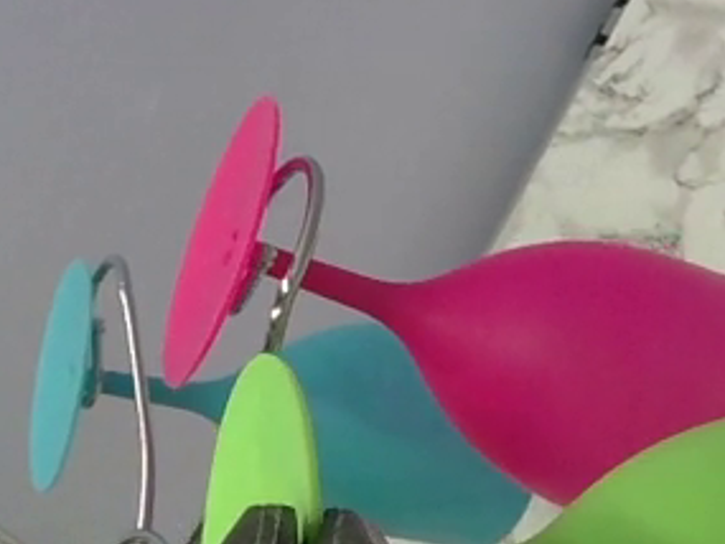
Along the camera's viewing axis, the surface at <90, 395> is 30.7 cm out.
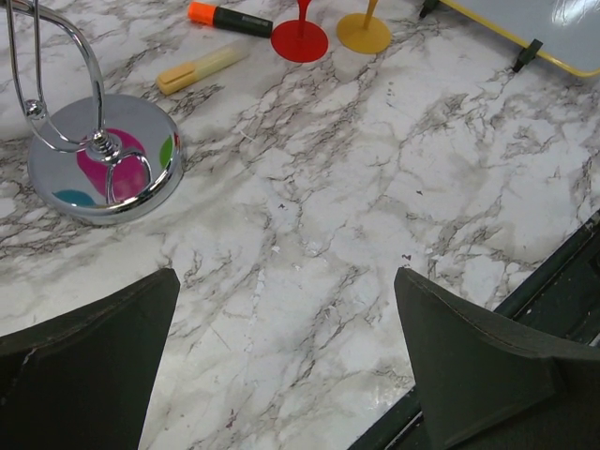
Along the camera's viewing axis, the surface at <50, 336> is 7.9 cm out.
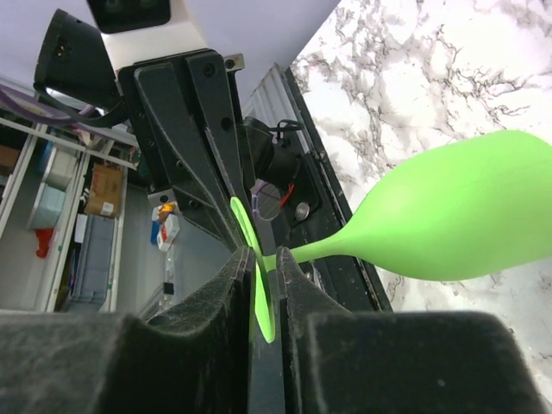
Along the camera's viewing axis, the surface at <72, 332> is 3.2 cm out.
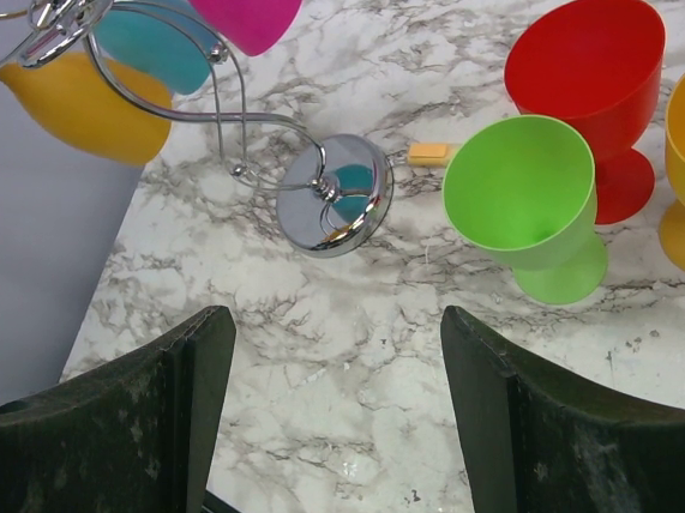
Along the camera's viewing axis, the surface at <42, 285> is 72.5 cm out.
